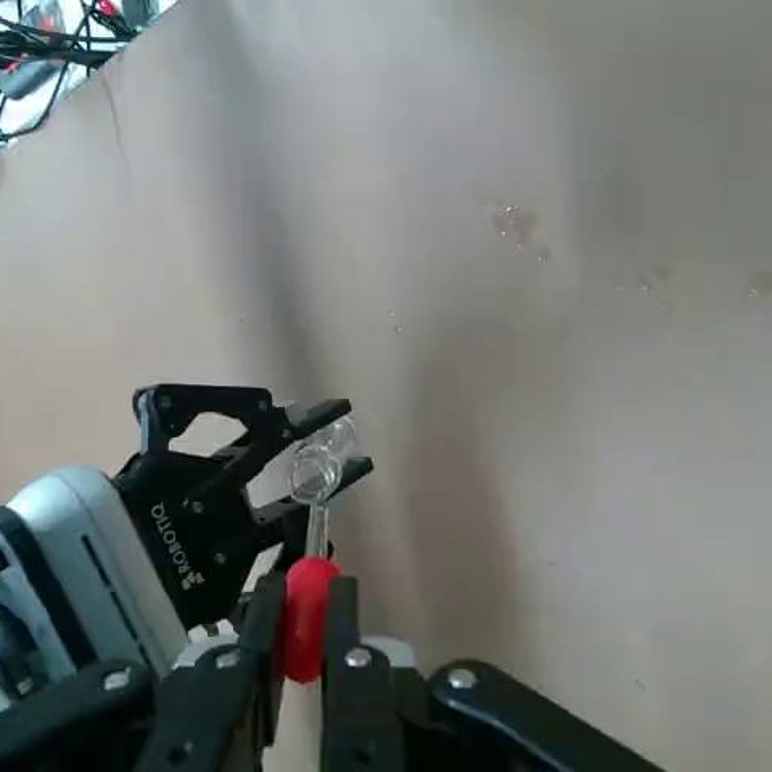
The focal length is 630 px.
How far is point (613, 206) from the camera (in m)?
0.399
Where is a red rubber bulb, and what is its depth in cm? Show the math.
Location: (307, 578)
Endpoints: (293, 679), (315, 559)
Size in the image = √((315 - 293)² + (679 - 559)²) = 122 px
Physical size ≈ 3.0 cm
Depth = focal length × physical size / size in the image = 630 × 3.0 / 122 = 15.5 cm
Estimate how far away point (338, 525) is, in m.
0.589
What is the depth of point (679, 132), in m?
0.370
